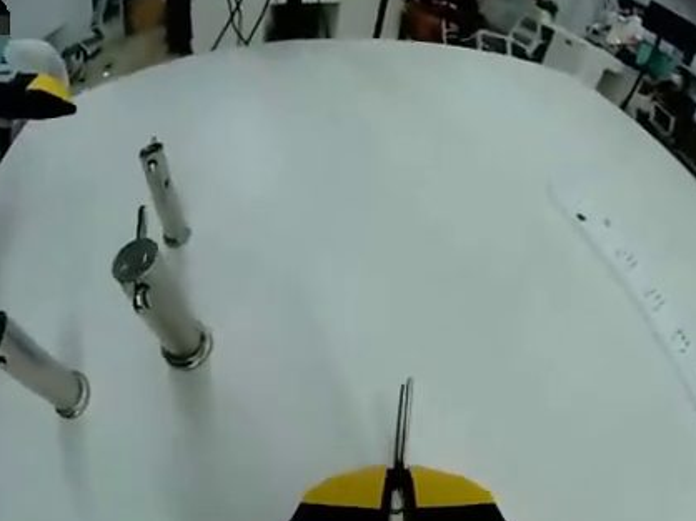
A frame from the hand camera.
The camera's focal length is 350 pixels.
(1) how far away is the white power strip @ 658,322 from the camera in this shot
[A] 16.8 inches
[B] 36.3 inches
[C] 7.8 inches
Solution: C
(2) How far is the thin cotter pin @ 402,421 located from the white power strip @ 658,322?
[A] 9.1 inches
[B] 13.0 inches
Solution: A
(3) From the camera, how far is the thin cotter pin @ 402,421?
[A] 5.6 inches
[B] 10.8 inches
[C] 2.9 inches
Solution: A
